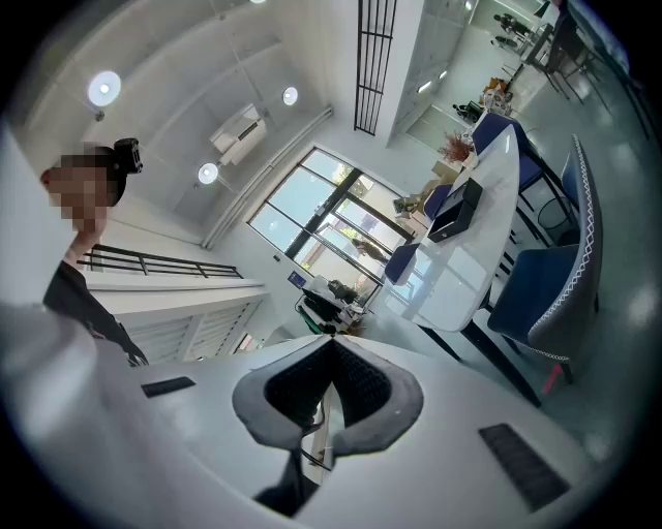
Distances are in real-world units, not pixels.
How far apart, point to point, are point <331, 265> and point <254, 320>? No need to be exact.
261 cm
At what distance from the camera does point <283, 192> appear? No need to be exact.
435 cm
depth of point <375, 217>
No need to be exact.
414 cm
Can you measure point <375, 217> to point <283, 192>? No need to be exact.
279 cm
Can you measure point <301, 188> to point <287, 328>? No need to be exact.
394 cm
